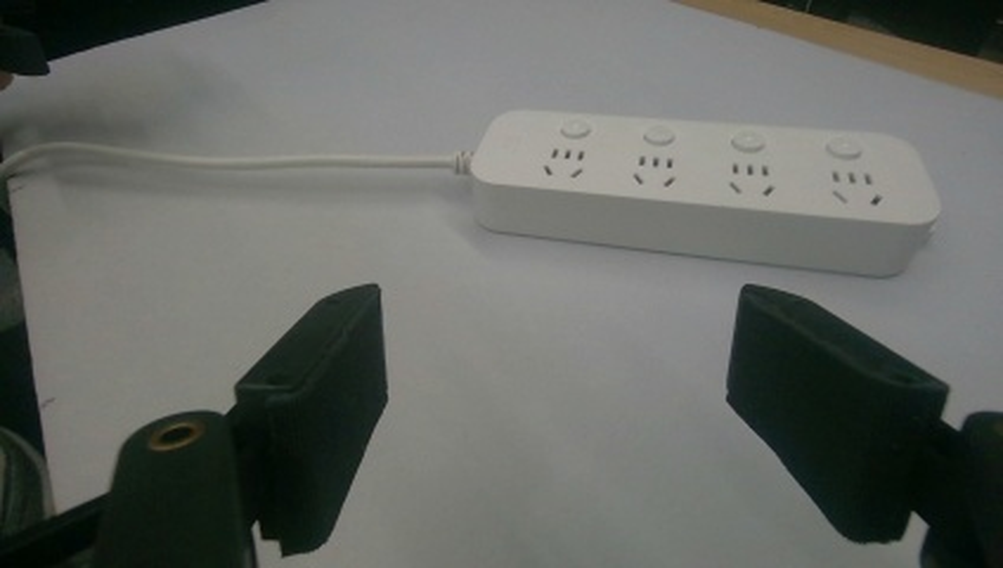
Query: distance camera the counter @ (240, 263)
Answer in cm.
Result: 25.9
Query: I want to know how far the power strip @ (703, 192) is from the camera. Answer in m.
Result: 0.223
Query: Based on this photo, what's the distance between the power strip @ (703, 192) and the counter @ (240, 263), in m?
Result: 0.224
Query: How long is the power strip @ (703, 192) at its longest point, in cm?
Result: 19.9
